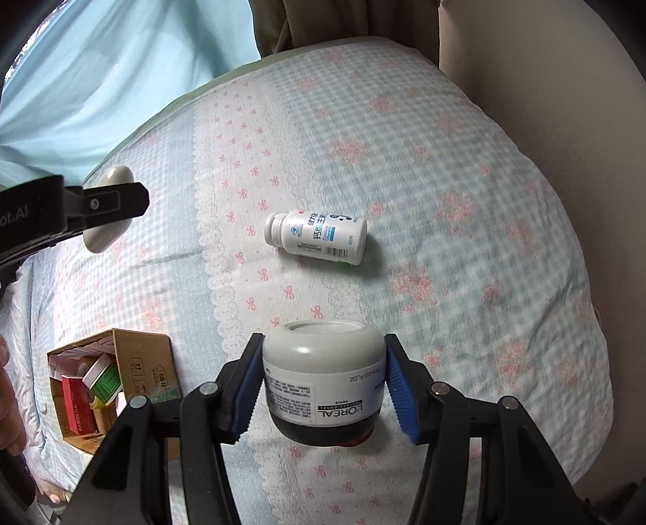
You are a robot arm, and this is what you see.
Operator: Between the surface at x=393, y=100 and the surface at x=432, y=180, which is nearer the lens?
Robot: surface at x=432, y=180
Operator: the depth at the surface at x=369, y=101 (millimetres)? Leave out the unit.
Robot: 342
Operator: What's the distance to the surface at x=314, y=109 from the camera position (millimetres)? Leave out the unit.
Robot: 355
